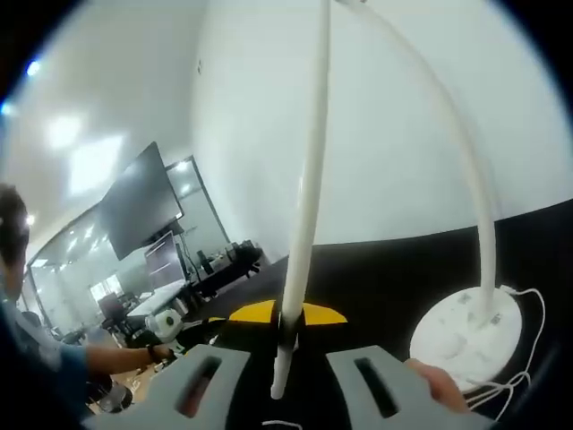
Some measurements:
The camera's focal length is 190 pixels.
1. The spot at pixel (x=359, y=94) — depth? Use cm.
The depth is 37.7 cm.
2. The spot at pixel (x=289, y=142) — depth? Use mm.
About 697 mm from the camera.
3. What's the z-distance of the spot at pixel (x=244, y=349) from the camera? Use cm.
Around 6.1 cm.
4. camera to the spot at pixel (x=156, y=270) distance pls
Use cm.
It's roughly 78.6 cm from the lens.
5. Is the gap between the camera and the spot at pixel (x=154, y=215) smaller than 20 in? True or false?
false
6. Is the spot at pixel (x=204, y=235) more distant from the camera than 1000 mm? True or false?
true
